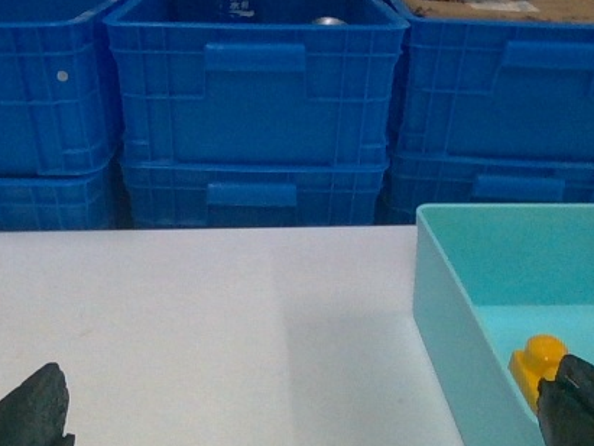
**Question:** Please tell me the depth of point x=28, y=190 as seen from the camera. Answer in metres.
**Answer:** Approximately 0.608 m.

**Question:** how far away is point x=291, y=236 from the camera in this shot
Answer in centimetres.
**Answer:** Roughly 63.2 cm from the viewpoint.

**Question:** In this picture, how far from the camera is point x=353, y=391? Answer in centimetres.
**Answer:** Somewhere near 43.3 cm.

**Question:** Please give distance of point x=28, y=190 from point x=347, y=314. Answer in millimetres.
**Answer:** My estimate is 362 mm.

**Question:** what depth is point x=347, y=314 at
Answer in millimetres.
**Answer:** Estimated at 514 mm.

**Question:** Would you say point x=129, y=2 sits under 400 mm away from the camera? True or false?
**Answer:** False

